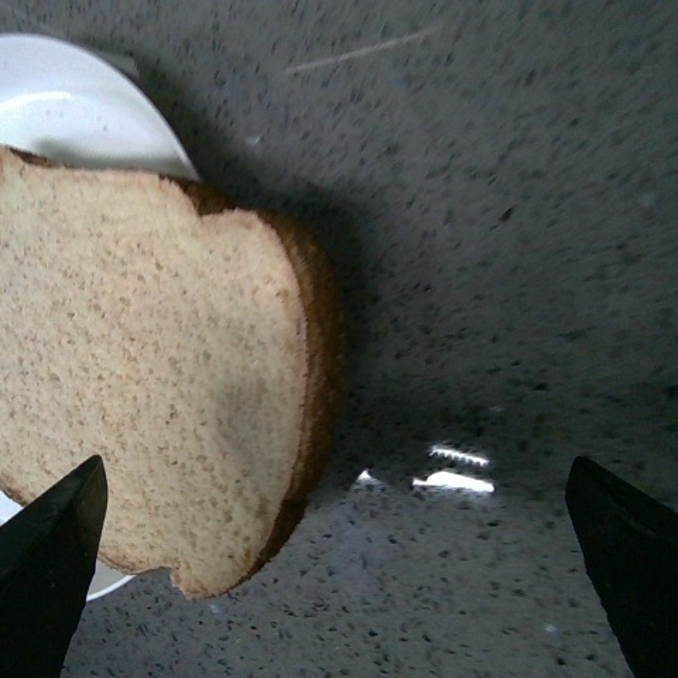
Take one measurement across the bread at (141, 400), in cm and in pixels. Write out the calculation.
Actual size ≈ 10.0 cm
Endpoints: (111, 565), (182, 181)
Apparent size = √((182 - 111)² + (565 - 181)²) = 391 px
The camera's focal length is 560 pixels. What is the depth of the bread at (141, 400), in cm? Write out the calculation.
Distance from the camera = focal length × actual size / apparent size = 560 × 10.0 / 391 = 14.3 cm
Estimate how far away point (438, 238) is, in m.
0.140
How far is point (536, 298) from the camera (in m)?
0.131
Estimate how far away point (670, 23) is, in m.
0.117
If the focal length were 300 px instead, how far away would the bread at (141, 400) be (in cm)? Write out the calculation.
Distance from the camera = focal length × actual size / apparent size = 300 × 10.0 / 391 = 7.7 cm
